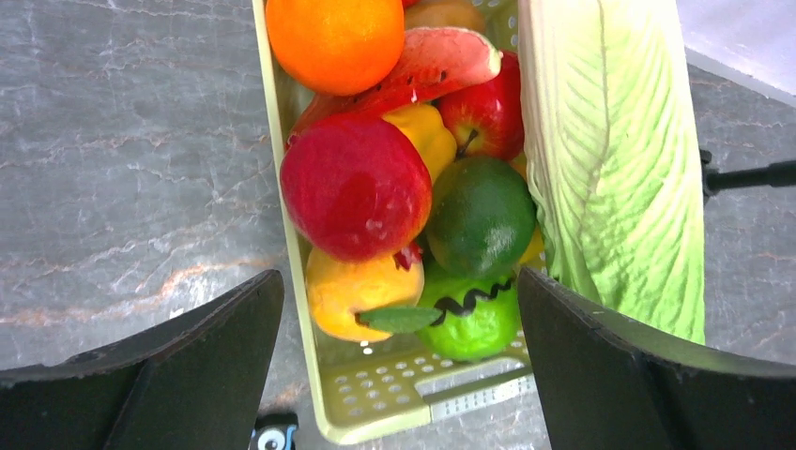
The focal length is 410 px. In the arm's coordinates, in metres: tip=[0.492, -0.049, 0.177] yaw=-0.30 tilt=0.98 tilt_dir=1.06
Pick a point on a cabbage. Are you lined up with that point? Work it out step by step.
Cabbage: at (612, 149)
Where the gripper would land if lowered straight down: (358, 268)
Error right in the picture ≈ 0.103 m
Error up in the picture ≈ 0.055 m
Picture right, in the arm's axes = (cos(yaw), sin(yaw)) = (cos(-0.30), sin(-0.30)) = (0.955, -0.296)
Picture up, in the arm's axes = (-sin(yaw), cos(yaw)) = (0.296, 0.955)
Move = error right × picture right + error up × picture up = 0.103 × (0.955, -0.296) + 0.055 × (0.296, 0.955) = (0.115, 0.022) m
Goal = tip + move = (0.492, -0.049) + (0.115, 0.022) = (0.607, -0.027) m
Length of the move = √(0.115² + 0.022²) = 0.117 m
Lined up (within 0.02 m)? 0.117 ≥ 0.02, so no
